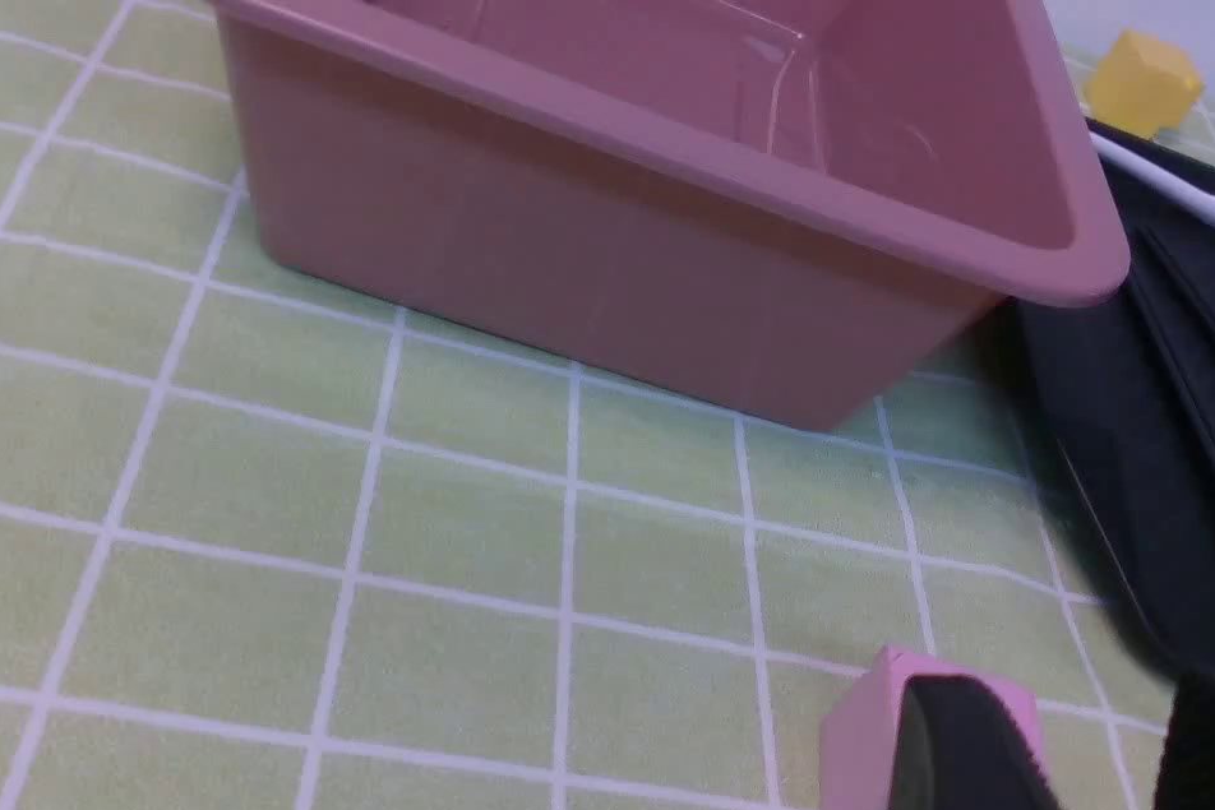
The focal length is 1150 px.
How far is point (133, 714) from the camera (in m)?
0.216
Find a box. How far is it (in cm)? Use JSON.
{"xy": [640, 241], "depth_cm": 27.0}
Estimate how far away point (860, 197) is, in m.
0.247
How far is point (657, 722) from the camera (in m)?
0.253
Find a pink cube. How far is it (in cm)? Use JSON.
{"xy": [858, 777], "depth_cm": 24.1}
